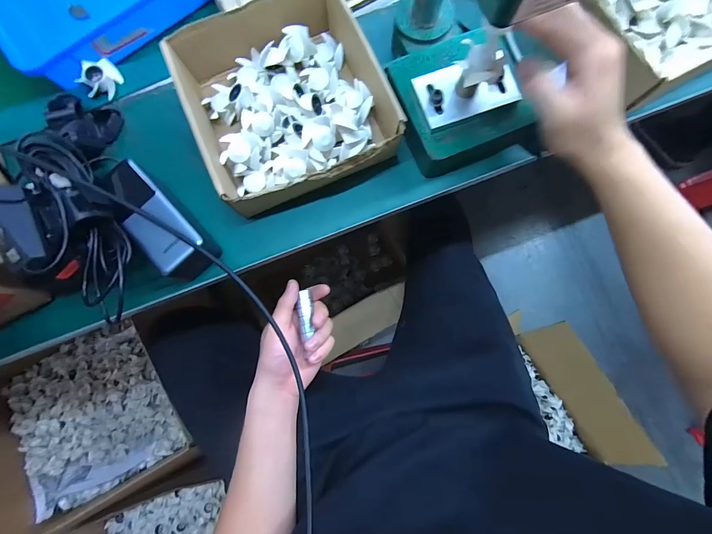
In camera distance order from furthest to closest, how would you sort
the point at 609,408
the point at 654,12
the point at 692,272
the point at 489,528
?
the point at 609,408, the point at 654,12, the point at 692,272, the point at 489,528

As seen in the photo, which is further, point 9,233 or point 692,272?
point 692,272

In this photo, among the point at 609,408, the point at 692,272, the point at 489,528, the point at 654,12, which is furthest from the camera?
the point at 609,408

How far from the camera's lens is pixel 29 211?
0.941ft

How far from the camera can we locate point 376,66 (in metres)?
0.331

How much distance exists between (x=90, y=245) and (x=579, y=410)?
3.615ft

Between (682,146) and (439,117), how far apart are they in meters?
1.248

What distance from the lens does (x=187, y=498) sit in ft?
2.782

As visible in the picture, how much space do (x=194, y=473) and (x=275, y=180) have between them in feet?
2.779

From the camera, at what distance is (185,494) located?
0.850 meters

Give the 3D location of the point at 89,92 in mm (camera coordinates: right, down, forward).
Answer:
(-320, -210, 402)

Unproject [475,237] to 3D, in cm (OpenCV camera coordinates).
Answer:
(38.8, -9.6, 108.8)

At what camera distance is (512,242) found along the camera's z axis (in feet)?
3.592

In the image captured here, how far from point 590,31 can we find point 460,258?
393mm

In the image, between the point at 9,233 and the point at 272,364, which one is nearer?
the point at 9,233

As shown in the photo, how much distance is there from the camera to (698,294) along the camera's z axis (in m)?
0.299

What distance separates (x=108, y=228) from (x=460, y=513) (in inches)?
16.34

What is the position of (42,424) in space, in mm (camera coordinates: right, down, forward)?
(-797, 400, 853)

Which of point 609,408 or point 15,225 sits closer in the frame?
point 15,225

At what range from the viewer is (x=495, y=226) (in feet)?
3.570

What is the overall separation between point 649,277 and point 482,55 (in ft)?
0.860

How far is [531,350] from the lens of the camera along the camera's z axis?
93.9cm

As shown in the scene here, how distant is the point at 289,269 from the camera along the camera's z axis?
1.121m
